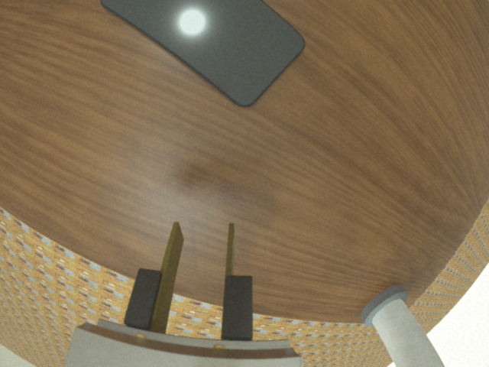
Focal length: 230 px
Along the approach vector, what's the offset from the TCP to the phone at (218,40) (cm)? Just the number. 6.8
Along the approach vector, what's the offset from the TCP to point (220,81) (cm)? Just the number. 6.0
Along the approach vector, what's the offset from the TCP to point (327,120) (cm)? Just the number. 7.2
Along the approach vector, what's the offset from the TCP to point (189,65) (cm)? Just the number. 6.1
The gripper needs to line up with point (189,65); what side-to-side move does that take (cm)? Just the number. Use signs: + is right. -1.2
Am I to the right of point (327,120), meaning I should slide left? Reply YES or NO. NO
